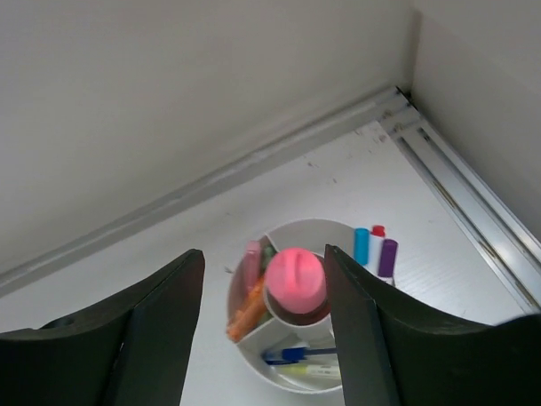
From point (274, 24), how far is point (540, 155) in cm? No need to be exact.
30 cm

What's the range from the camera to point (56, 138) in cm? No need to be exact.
39 cm

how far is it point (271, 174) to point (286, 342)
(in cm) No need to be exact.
24 cm

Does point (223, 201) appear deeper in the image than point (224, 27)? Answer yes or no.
yes

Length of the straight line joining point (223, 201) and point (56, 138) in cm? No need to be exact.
21 cm

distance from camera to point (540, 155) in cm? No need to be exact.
33 cm

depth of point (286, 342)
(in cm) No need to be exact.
31 cm

